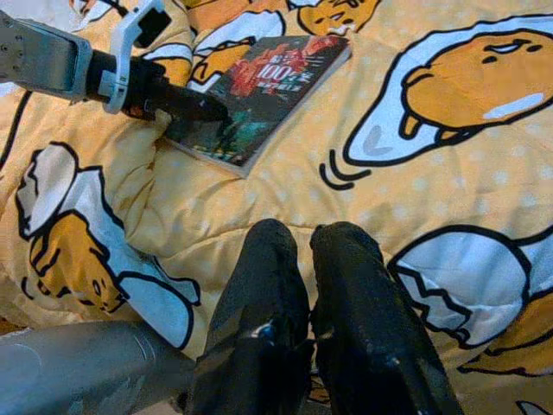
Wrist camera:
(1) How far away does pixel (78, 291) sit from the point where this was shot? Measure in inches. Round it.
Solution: approx. 15 inches
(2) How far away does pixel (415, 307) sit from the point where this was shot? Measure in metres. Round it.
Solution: approx. 0.28 metres
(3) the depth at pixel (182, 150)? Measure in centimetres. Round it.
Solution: approx. 38 centimetres
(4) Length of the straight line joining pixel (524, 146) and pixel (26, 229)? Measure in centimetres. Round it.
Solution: approx. 51 centimetres
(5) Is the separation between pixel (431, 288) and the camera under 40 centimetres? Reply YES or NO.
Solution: YES
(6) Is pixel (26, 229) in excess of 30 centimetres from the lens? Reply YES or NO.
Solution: YES
